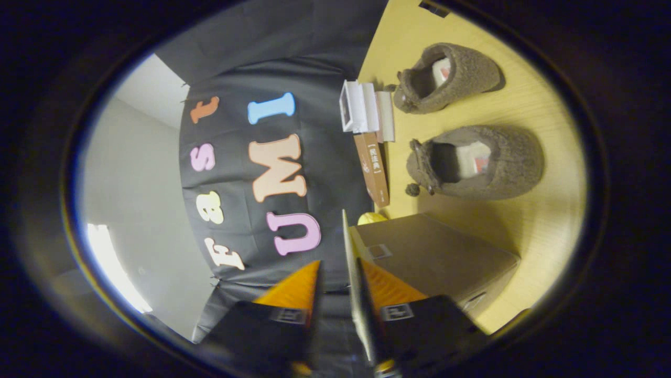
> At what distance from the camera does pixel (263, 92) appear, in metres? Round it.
It's roughly 0.81 metres from the lens.
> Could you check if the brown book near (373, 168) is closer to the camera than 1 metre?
Yes
